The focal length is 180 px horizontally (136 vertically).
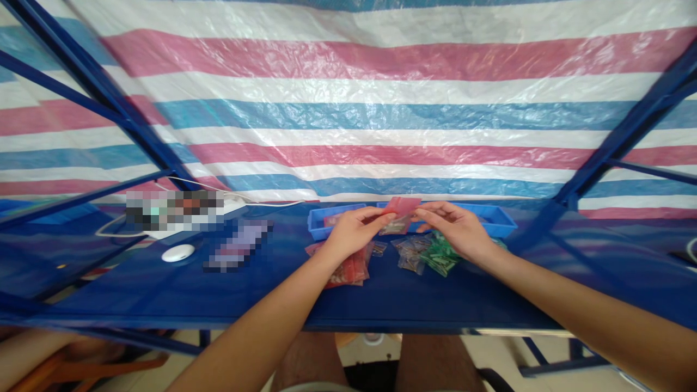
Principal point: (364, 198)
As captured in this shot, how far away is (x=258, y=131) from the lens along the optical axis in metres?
0.432

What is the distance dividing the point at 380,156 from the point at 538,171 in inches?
18.10

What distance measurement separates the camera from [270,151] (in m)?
0.467

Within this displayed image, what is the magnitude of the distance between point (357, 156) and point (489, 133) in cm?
36.6

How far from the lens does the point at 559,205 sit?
0.541 meters

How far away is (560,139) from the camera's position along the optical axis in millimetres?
442

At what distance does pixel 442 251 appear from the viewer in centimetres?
35.0

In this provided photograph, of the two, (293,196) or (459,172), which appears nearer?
(459,172)

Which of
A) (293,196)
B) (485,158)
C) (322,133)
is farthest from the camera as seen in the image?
(293,196)

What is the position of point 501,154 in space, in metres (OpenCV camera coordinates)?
(0.397, -0.167, 0.512)

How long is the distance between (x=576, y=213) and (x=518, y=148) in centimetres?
33.5

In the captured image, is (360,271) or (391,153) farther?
(391,153)

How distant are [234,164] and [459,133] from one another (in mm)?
686

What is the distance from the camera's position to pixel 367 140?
487 mm

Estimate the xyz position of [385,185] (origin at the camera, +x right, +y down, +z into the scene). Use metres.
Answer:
(0.072, -0.056, 0.573)

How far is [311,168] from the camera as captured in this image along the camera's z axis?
518mm

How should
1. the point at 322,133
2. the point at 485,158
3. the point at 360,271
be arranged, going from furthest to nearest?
the point at 485,158 → the point at 322,133 → the point at 360,271

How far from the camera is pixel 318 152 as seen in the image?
50.8 cm

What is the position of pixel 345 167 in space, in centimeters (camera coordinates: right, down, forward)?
(-5.5, -12.5, 53.6)

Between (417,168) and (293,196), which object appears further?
(293,196)

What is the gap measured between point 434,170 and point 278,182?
1.670 ft

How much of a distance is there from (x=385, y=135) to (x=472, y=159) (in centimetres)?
28.5

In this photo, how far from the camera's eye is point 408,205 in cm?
34.2
